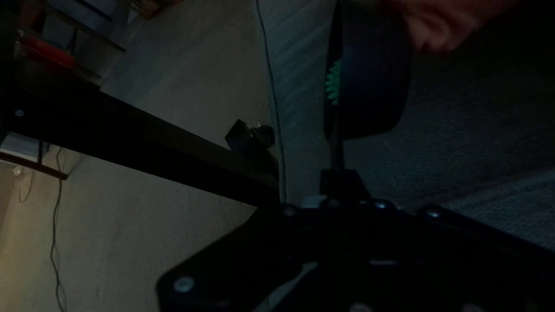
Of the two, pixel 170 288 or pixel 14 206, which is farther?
pixel 14 206

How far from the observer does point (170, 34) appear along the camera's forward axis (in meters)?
1.632

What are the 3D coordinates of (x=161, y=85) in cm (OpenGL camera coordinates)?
(-55.8, 33.9, -150.6)

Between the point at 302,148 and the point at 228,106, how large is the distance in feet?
2.804

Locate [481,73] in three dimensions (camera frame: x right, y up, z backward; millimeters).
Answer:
(147, 61, -232)

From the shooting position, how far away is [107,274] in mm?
1391

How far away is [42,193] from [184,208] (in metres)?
1.725

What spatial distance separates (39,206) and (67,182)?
432 millimetres

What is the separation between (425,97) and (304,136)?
0.117 m

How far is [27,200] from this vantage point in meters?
2.448

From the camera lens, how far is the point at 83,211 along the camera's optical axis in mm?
1761

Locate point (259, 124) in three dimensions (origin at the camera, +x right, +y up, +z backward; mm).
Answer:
(-62, 103, -1005)

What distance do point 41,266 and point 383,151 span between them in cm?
228.2

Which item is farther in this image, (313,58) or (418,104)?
(313,58)

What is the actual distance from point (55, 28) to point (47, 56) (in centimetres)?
229.9

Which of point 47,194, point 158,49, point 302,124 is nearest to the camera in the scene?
point 302,124

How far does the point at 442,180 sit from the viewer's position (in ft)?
0.772

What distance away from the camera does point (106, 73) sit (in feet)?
6.799

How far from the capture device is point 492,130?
0.221 metres

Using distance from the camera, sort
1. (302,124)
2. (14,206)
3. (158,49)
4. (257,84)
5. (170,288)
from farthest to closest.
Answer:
(14,206), (158,49), (257,84), (302,124), (170,288)

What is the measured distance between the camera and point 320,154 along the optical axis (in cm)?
30.3

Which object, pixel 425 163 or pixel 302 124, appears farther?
pixel 302 124

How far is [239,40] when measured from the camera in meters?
1.223
